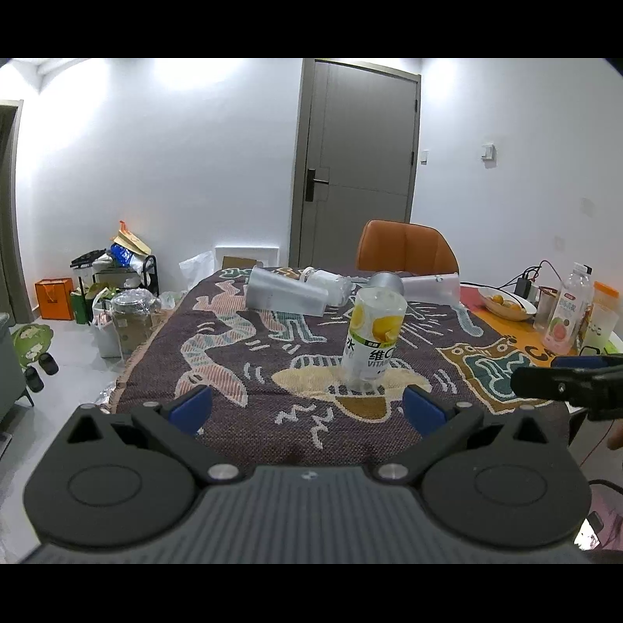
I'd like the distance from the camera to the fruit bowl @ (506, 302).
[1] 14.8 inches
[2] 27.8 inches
[2]

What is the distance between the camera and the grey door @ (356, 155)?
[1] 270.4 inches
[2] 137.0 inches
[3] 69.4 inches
[3]

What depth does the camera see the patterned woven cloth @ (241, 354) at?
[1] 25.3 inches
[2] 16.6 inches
[2]

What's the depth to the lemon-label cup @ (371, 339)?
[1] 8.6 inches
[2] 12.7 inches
[2]

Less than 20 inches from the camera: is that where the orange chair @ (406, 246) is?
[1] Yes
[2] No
[2]

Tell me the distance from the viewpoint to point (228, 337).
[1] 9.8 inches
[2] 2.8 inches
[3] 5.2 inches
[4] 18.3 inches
[4]

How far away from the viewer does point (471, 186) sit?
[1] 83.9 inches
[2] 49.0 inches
[2]

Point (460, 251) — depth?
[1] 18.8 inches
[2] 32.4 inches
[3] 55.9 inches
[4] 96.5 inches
[3]

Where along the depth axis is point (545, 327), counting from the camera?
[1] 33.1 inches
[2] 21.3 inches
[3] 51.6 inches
[2]

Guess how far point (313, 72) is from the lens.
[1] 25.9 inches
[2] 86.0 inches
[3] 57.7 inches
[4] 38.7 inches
[3]

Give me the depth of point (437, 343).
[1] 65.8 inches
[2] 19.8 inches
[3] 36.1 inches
[2]

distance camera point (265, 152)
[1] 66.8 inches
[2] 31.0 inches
[1]

